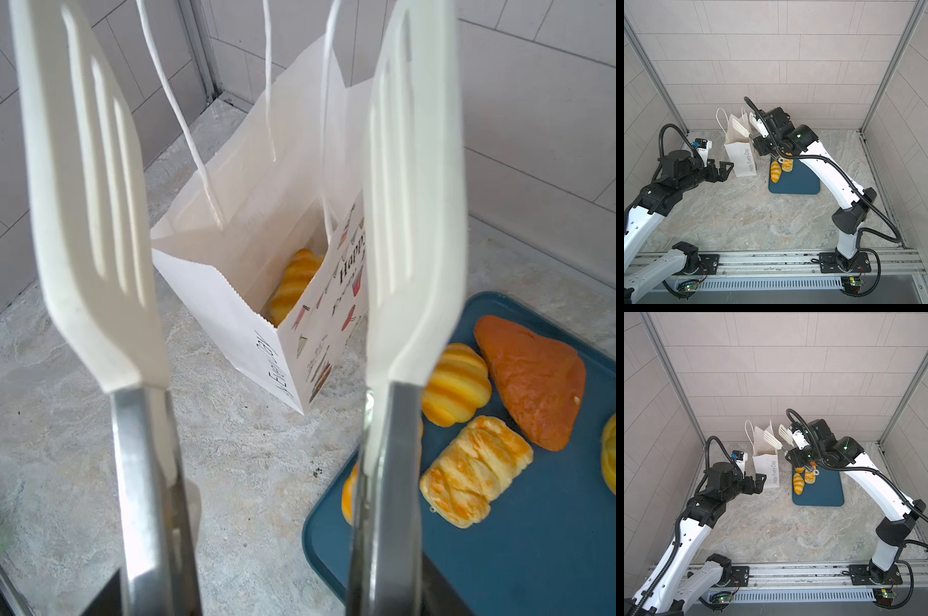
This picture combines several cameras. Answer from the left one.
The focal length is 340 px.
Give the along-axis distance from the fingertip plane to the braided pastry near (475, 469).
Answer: 7.3 in
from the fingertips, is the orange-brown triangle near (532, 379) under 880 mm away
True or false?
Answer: true
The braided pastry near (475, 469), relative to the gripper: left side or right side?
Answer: right
